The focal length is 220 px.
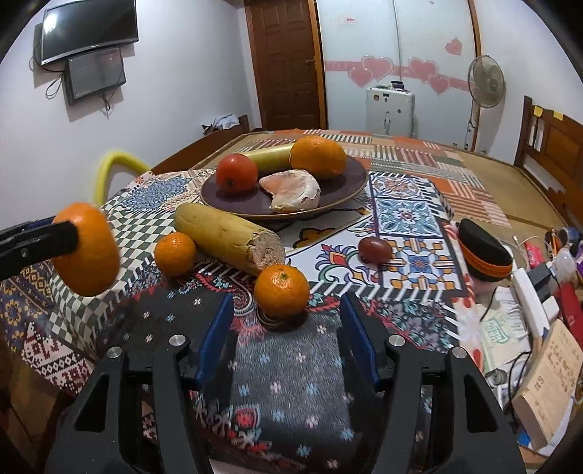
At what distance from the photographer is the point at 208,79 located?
167.4 centimetres

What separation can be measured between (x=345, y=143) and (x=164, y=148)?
1.301 meters

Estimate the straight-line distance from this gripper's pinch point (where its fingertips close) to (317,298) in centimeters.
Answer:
2.8

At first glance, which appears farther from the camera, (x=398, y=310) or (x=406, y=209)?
(x=406, y=209)

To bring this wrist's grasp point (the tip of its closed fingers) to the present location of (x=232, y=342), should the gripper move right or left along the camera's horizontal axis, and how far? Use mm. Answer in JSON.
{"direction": "left", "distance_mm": 33}

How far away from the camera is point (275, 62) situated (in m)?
2.086

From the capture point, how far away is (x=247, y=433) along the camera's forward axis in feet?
0.265

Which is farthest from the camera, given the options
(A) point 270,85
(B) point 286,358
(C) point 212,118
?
(A) point 270,85

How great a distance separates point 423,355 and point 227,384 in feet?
0.322

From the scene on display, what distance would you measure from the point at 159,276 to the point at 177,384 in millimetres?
147

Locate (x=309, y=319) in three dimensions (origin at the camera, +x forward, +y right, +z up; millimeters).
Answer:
(136, 16, -48)

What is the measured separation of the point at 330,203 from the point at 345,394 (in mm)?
151

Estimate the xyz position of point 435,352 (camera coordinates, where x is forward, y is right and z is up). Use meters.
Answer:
(0.065, 0.059, -0.043)

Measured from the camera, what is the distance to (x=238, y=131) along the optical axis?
128.3 centimetres

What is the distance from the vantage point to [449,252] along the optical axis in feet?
0.521

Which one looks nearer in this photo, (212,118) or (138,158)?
(138,158)

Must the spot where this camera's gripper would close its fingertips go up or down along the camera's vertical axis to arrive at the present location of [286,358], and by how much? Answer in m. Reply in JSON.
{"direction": "down", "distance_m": 0.029}

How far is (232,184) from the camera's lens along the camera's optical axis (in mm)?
238

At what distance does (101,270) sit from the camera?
0.099 meters

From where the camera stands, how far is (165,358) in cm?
6.1

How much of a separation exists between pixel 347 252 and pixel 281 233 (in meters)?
0.062

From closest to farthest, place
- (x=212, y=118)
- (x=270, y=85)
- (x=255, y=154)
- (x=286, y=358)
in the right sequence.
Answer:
1. (x=286, y=358)
2. (x=255, y=154)
3. (x=212, y=118)
4. (x=270, y=85)

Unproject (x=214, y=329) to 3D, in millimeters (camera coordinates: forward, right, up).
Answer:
(82, -28, -35)

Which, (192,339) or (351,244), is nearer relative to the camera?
(192,339)

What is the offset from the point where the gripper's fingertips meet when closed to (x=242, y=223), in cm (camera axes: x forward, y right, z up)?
(2.7, -3.1, 4.9)

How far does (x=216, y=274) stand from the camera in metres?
0.172

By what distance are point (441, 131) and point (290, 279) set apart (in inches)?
88.73
